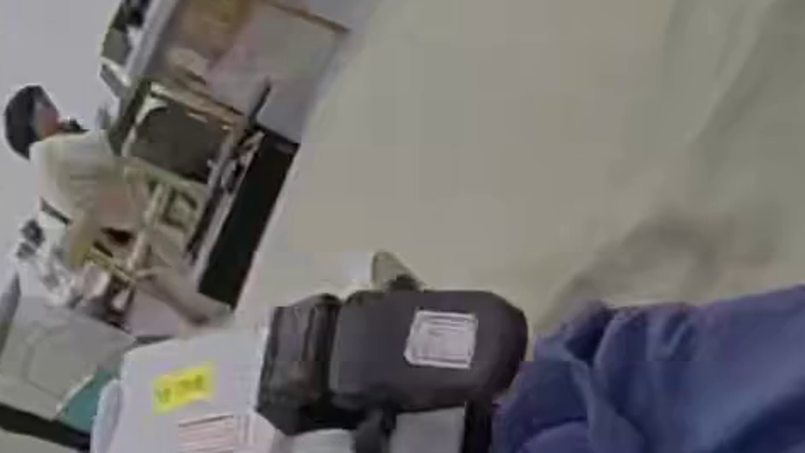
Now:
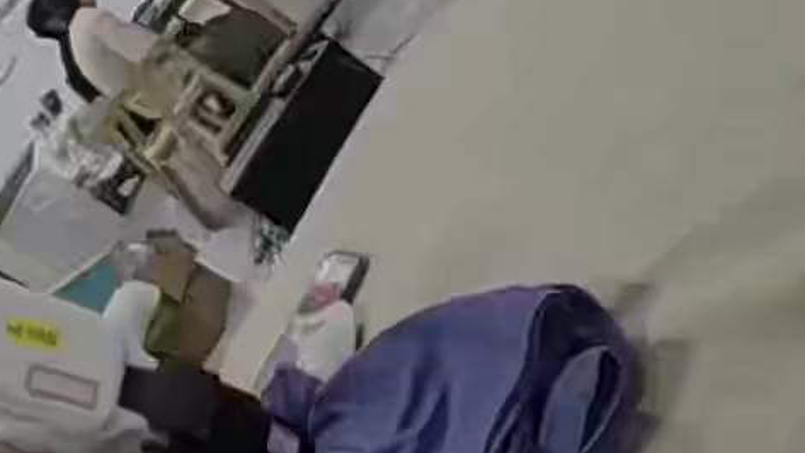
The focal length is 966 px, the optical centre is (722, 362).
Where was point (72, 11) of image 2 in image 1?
[34, 140]
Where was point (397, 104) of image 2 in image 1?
[300, 187]
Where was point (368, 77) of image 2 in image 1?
[287, 152]
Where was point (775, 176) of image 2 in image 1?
[532, 200]
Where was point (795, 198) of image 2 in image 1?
[544, 215]
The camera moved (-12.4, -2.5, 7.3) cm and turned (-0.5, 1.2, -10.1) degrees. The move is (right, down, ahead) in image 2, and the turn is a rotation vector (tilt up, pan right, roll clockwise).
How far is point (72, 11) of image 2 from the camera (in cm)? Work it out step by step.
Same point in image 1: (34, 140)
Lens distortion: too large to triangulate
Estimated depth: about 323.9 cm
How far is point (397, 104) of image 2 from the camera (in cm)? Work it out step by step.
Same point in image 1: (300, 187)
Lens distortion: too large to triangulate
Estimated depth: about 94.7 cm
